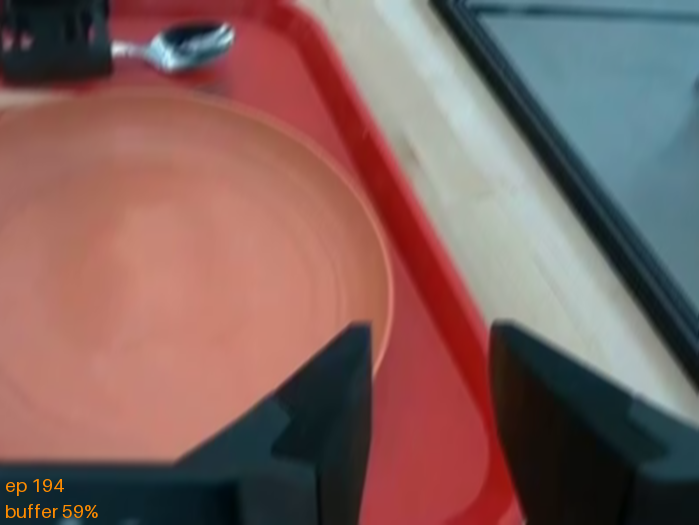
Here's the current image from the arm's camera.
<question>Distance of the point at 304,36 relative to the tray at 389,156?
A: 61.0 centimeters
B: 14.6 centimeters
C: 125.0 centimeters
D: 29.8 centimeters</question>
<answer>B</answer>
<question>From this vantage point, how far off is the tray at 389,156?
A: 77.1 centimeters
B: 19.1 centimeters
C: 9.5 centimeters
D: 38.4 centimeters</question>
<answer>D</answer>
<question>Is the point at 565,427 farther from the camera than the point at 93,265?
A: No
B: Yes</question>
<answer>A</answer>
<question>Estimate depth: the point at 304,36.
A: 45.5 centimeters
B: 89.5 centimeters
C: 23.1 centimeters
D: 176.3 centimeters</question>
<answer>A</answer>
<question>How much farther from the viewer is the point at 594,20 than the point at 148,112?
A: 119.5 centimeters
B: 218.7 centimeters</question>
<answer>B</answer>
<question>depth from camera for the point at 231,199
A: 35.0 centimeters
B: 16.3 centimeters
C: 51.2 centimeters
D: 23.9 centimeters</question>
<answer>A</answer>
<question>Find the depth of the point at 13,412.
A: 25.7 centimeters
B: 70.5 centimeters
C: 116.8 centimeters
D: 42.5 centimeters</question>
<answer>A</answer>
